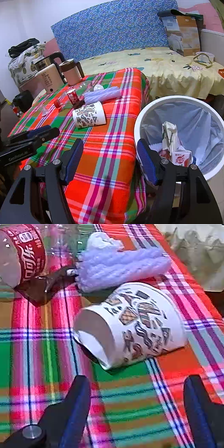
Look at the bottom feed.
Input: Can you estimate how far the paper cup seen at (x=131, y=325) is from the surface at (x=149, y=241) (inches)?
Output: Approximately 9.1 inches.
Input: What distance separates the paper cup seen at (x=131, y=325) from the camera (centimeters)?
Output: Approximately 19.5 centimeters.
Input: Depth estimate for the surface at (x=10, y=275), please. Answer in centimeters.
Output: Approximately 23.8 centimeters.
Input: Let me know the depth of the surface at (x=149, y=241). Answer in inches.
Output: Approximately 14.8 inches.
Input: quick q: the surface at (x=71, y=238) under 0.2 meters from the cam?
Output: Nope.
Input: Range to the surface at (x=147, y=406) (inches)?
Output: Approximately 7.2 inches.
